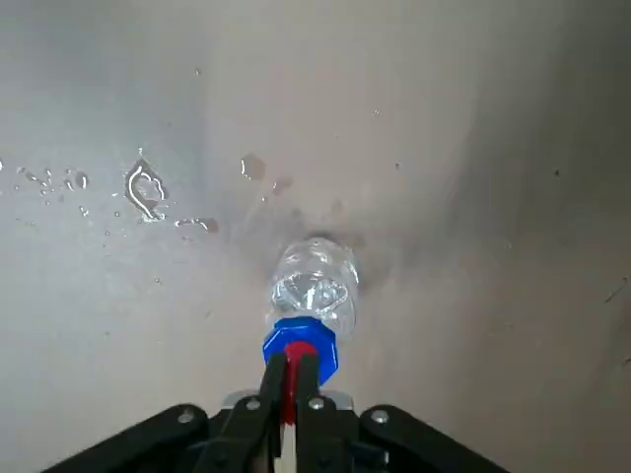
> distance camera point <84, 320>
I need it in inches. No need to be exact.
12 inches
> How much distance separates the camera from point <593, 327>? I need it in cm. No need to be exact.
27 centimeters
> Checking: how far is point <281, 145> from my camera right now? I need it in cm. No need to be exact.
25 centimeters
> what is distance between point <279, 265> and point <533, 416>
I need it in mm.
237 millimeters
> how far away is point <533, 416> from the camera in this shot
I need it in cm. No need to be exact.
30 centimeters
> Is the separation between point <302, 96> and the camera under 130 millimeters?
no
